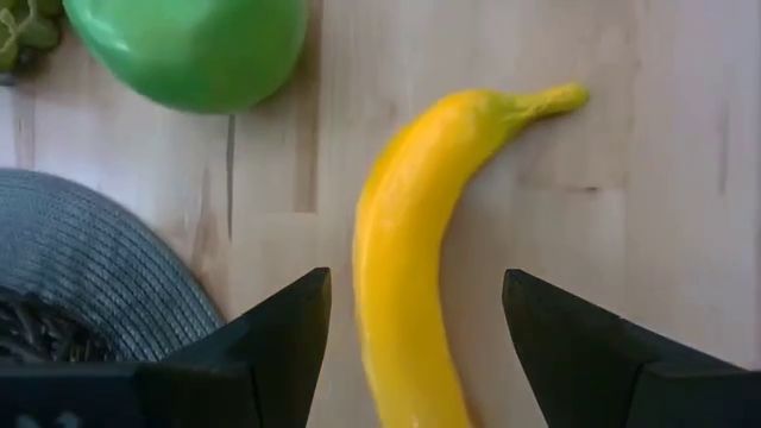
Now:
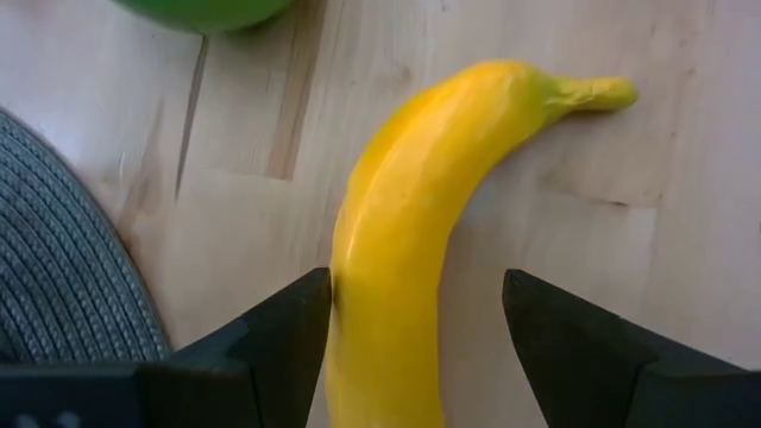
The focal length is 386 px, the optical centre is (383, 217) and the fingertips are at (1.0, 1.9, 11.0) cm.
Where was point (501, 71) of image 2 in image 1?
[463, 103]
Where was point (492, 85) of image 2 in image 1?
[457, 115]
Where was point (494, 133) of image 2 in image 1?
[463, 154]
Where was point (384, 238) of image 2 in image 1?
[386, 252]
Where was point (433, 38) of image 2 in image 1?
[411, 77]
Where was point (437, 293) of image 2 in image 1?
[438, 289]
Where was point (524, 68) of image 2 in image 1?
[483, 96]
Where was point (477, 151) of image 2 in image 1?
[451, 171]
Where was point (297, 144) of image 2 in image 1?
[316, 183]
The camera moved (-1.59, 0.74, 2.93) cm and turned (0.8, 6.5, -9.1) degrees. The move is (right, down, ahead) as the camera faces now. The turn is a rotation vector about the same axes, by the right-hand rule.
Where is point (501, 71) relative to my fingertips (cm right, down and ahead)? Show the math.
In image 1: (463, 103)
Lens distortion: small
With the camera's turn undone = (463, 103) rotated by (-0.8, -6.5, 9.1) degrees = (434, 121)
Disparity in x = 434 - 501 = -67 px
Pixels from centre = 434 - 383 = 51 px
Depth = (focal length * move right - pixels from centre * move ahead) / disparity = (386 * (-1.59) - 51 * 2.93) / (-67) = (-613.74 - 149.43) / (-67) = -763.17 / (-67) = 11.4 cm
Right of the camera = (x - centre x) * depth / focal length = (501 - 383) * 11.4 / 386 = 3.5 cm
Down from the camera = (y - centre y) * depth / focal length = (71 - 217) * 11.4 / 386 = -4.3 cm
Offset = (right, down, depth) - fingertips = (3.5, -4.3, 11.4) - (1.0, 1.9, 11.0) = (2.5, -6.2, 0.4) cm
If I closed now, would that point be between the fingertips? no
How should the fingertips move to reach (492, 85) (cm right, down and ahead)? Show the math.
In image 1: (457, 115)
Lens distortion: small
With the camera's turn undone = (457, 115) rotated by (-0.8, -6.5, 9.1) degrees = (427, 132)
Disparity in x = 427 - 492 = -65 px
Pixels from centre = 427 - 383 = 44 px
Depth = (focal length * move right - pixels from centre * move ahead) / disparity = (386 * (-1.59) - 44 * 2.93) / (-65) = (-613.74 - 128.92) / (-65) = -742.66 / (-65) = 11.4 cm
Right of the camera = (x - centre x) * depth / focal length = (492 - 383) * 11.4 / 386 = 3.2 cm
Down from the camera = (y - centre y) * depth / focal length = (85 - 217) * 11.4 / 386 = -3.9 cm
Offset = (right, down, depth) - fingertips = (3.2, -3.9, 11.4) - (1.0, 1.9, 11.0) = (2.2, -5.8, 0.4) cm
If I closed now, would that point be between the fingertips? no
